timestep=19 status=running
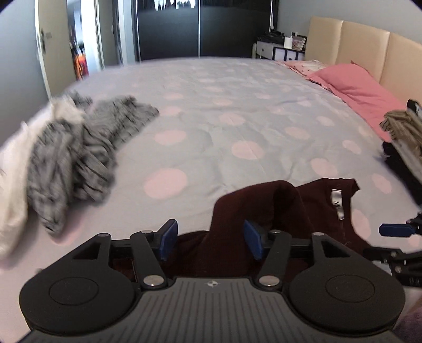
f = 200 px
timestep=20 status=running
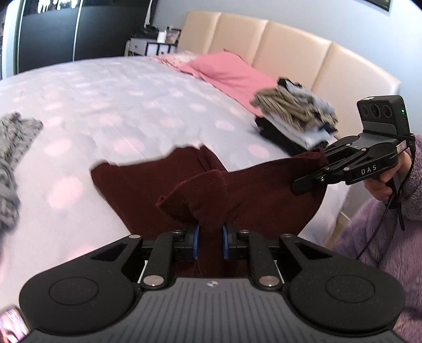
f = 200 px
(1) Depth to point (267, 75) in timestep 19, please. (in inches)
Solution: 39.5 in
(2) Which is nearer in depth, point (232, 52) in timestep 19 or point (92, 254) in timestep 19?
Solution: point (92, 254) in timestep 19
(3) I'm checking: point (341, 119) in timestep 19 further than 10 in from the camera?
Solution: yep
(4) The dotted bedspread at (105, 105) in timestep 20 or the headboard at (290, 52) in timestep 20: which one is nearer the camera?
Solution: the dotted bedspread
